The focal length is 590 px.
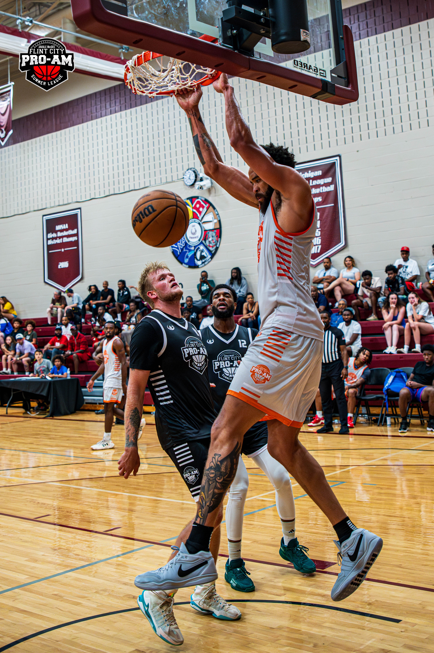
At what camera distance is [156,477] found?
650cm

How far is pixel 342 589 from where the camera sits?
8.47ft

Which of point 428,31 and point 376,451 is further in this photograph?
point 428,31

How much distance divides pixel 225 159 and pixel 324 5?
1203 centimetres

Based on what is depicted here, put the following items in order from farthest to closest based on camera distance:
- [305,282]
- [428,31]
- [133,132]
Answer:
[133,132] > [428,31] > [305,282]

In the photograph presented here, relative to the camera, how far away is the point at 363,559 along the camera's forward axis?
264 cm

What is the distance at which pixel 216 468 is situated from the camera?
246 centimetres

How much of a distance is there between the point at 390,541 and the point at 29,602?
2.31m

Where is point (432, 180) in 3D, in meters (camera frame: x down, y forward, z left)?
(-3.14, 12.63, -4.63)

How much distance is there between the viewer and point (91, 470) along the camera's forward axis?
6.97 meters

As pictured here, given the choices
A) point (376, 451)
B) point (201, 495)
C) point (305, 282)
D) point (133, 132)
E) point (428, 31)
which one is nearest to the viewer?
point (201, 495)

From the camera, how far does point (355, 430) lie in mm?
9542

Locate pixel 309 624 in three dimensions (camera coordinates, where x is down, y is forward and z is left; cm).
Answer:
(139, 273, -43)

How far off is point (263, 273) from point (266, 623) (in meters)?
1.67

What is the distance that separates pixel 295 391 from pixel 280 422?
0.83 ft

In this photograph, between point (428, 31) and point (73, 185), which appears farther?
point (73, 185)

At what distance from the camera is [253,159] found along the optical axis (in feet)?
8.51

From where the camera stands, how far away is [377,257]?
43.3ft

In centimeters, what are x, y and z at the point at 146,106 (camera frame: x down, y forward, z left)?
(-632, 1692, 204)

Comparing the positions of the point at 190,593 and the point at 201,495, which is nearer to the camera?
the point at 201,495

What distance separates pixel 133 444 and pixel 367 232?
11.4m

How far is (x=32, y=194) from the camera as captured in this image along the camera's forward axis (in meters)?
19.7

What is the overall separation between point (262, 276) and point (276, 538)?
2.18 metres
